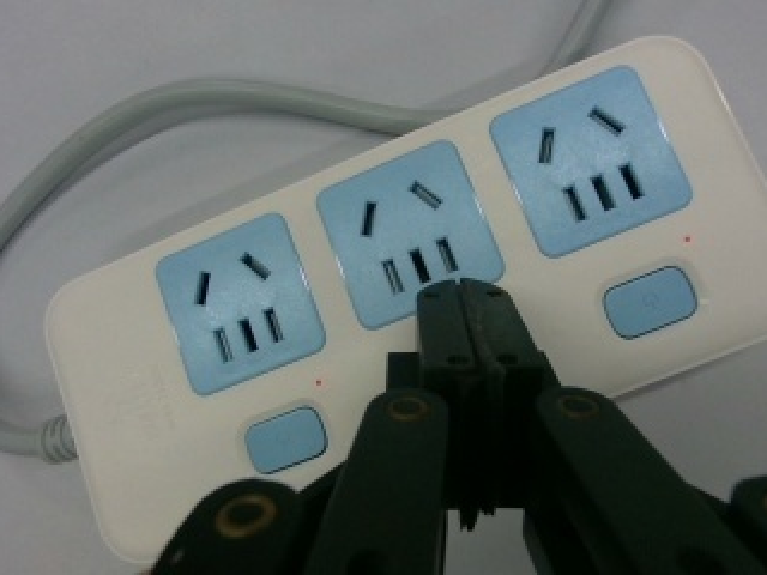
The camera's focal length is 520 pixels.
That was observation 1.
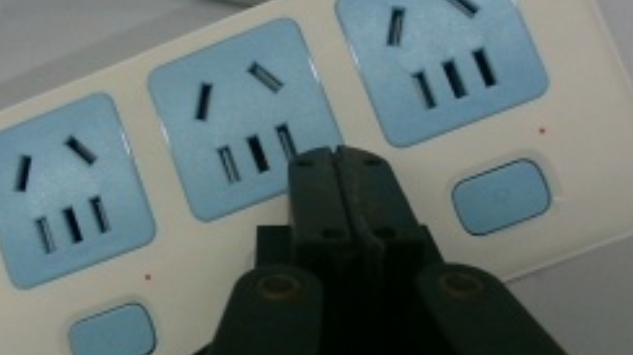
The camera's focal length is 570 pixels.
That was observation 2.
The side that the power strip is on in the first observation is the right.
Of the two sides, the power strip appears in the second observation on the left.
